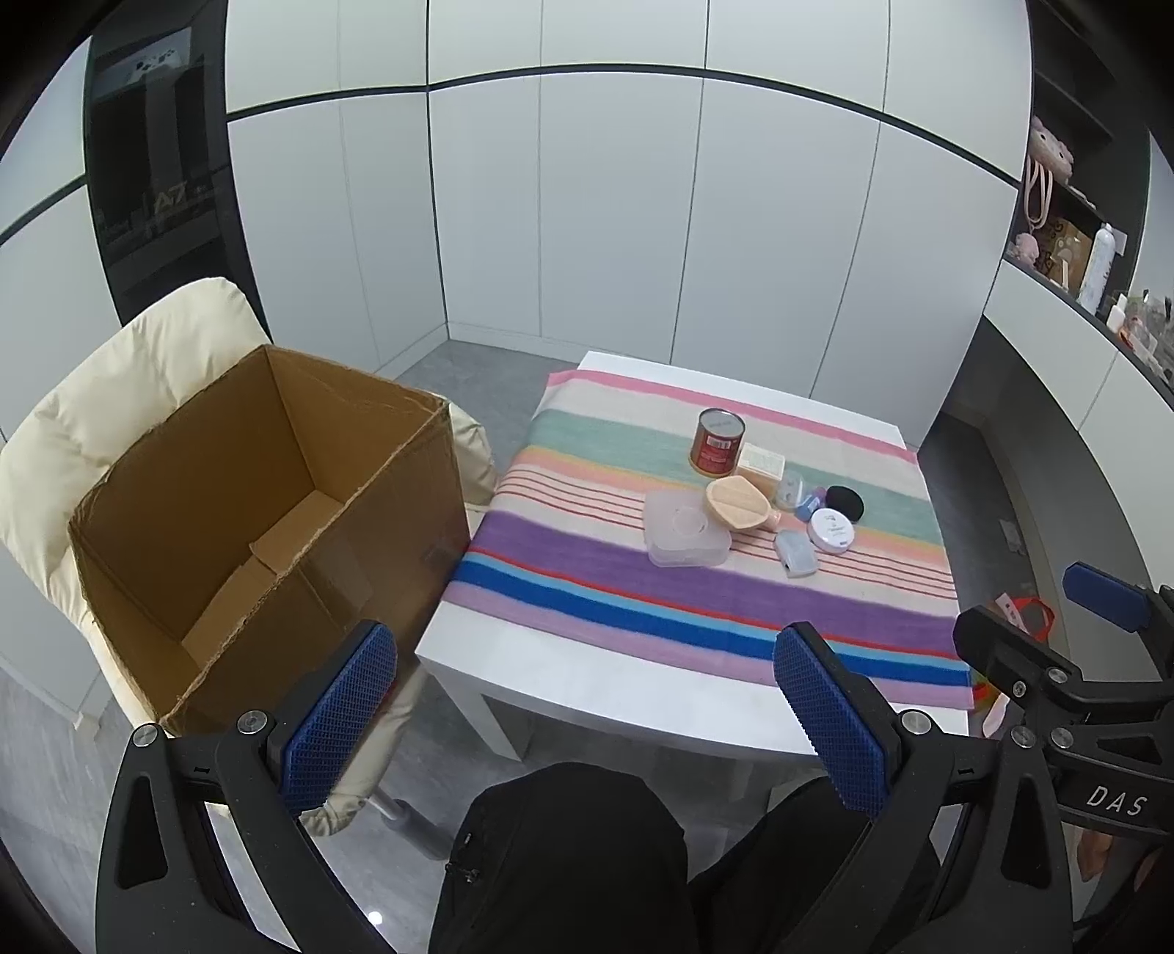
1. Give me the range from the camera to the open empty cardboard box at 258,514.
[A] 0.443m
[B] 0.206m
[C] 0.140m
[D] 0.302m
A
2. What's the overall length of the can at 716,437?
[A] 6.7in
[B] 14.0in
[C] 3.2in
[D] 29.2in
C
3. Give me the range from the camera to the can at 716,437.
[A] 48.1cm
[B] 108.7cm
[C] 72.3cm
A
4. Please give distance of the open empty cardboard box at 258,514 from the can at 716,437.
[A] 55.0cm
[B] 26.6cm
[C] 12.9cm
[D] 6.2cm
A
